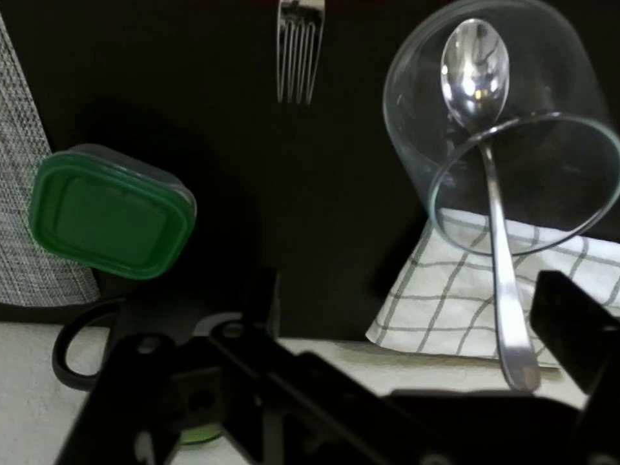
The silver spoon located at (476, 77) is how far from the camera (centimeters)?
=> about 22.7 centimeters
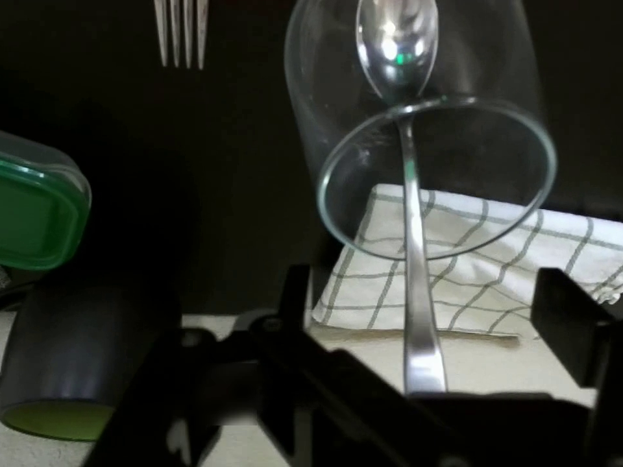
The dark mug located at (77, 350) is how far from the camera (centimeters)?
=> about 28.5 centimeters
